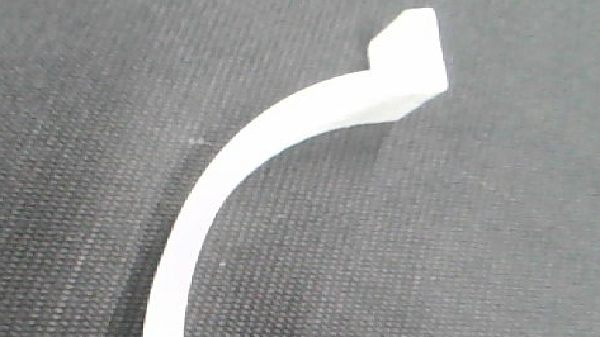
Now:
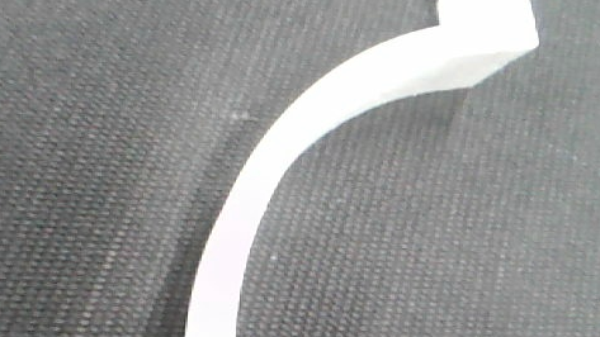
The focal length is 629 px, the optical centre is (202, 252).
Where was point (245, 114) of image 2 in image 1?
[201, 140]
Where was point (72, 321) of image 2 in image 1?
[46, 315]
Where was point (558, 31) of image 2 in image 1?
[474, 73]
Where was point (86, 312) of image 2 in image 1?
[58, 308]
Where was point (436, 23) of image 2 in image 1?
[367, 67]
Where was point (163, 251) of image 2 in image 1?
[126, 256]
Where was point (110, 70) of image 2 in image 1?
[84, 99]
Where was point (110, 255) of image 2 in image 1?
[80, 259]
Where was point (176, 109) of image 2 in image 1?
[141, 134]
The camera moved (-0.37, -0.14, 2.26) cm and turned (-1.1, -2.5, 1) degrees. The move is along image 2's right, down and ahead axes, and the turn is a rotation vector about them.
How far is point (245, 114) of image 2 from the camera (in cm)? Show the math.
Match in image 1: (201, 140)
Lens distortion: small
With the camera's turn undone = (201, 140) rotated by (1.1, 2.5, -1) degrees = (226, 127)
Parallax in x = 226 - 245 = -19 px
Pixels from centre = 226 - 202 = 24 px
Depth = (focal length * move right - pixels from centre * move ahead) / parallax = (629 * (-0.37) - 24 * 2.26) / (-19) = (-232.73 - 54.24) / (-19) = -286.97 / (-19) = 15.1 cm
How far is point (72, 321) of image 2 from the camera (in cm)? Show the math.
Match in image 1: (46, 315)
Lens distortion: small
With the camera's turn undone = (46, 315) rotated by (1.1, 2.5, -1) degrees = (76, 305)
Parallax in y = 305 - 321 = -16 px
Pixels from centre = 305 - 252 = 53 px
Depth = (focal length * move down - pixels from centre * move ahead) / parallax = (629 * (-0.14) - 53 * 2.26) / (-16) = (-88.06 - 119.78) / (-16) = -207.84 / (-16) = 13.0 cm
